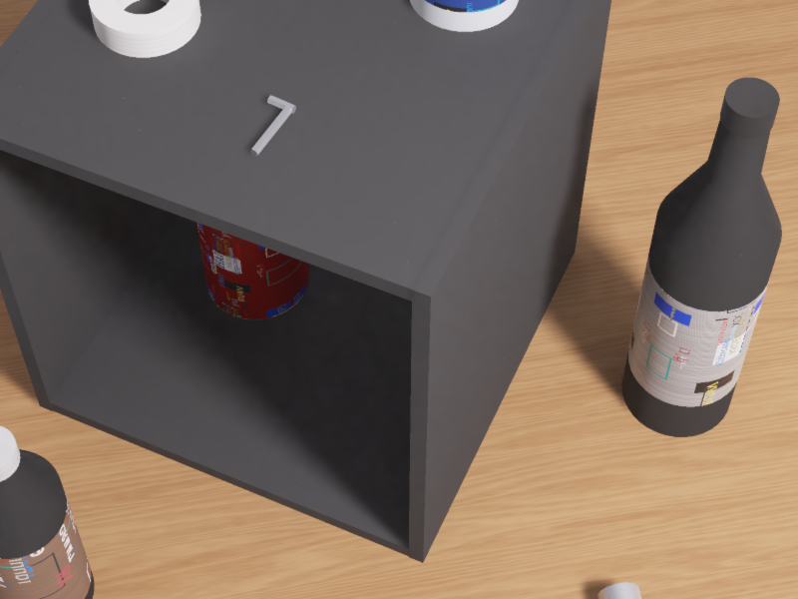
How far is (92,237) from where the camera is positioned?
43.30 inches

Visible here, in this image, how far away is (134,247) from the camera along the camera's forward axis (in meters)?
1.170

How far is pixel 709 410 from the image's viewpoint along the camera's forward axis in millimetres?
1103

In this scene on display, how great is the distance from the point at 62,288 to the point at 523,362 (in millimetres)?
323

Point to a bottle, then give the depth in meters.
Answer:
[706, 275], 0.975 meters

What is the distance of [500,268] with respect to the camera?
970mm

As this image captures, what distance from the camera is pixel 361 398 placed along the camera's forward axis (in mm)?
1131

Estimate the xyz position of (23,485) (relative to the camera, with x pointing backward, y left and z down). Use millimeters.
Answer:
(-928, 212, 105)

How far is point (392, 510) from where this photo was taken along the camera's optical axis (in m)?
1.081

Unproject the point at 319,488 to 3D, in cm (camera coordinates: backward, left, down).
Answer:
(-109.0, 5.3, 12.5)

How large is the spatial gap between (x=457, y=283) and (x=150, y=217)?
37.3cm

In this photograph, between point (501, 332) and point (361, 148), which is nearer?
point (361, 148)

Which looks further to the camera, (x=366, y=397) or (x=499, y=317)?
(x=366, y=397)

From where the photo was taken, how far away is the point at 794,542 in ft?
3.540

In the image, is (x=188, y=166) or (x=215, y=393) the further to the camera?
(x=215, y=393)

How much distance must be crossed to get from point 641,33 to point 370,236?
1.879 ft

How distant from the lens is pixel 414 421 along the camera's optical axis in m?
0.932

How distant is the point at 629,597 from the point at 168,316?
38.2 cm
